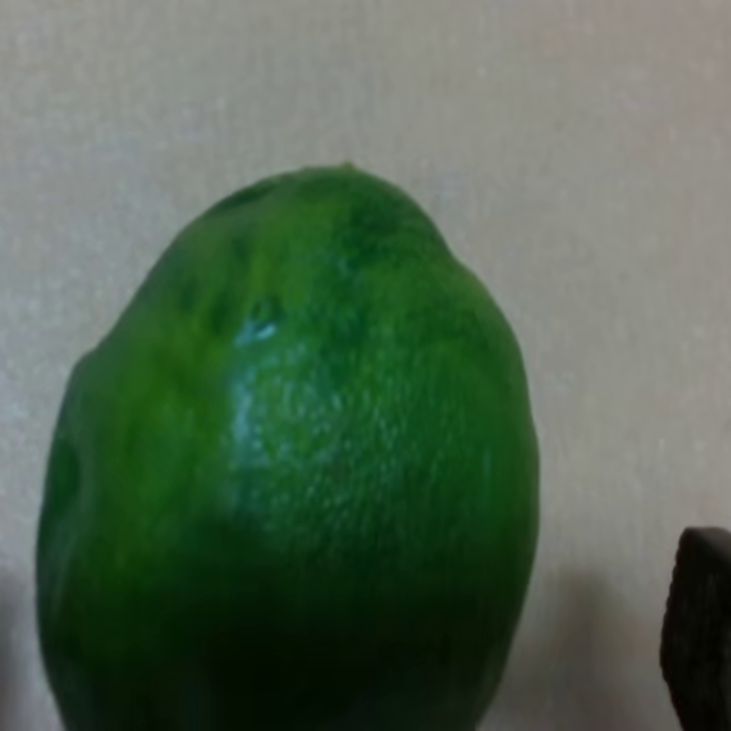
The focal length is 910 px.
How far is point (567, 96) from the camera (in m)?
0.141
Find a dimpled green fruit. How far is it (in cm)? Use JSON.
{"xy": [288, 521], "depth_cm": 9.1}
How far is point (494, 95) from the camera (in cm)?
14.1
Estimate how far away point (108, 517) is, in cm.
9.7
